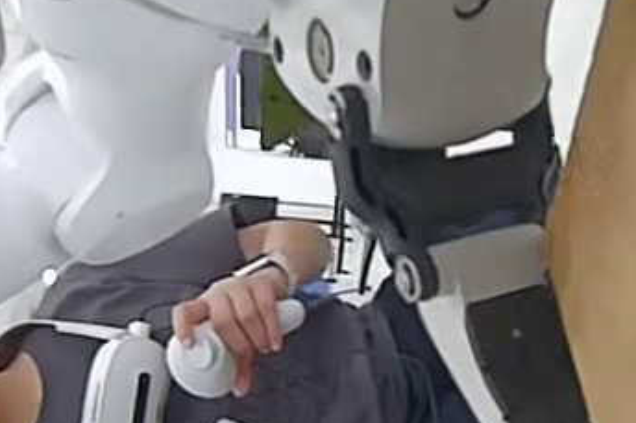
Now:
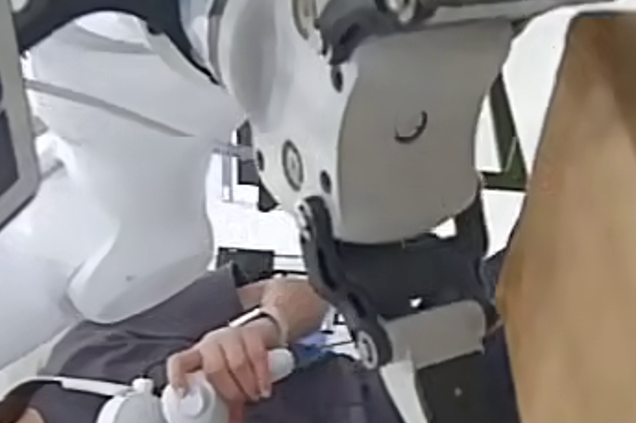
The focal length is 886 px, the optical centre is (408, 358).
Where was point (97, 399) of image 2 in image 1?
[92, 343]
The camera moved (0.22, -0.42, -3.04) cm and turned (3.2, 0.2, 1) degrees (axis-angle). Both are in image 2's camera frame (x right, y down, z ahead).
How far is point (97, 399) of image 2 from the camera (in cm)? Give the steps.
Same point in image 1: (92, 343)
Lens distortion: small
Corrected for the turn = (92, 343) rotated by (-3.2, -0.2, -1) degrees = (88, 398)
Disparity in x = 88 - 97 = -9 px, too small to triangulate
Estimated depth ≈ 96.6 cm
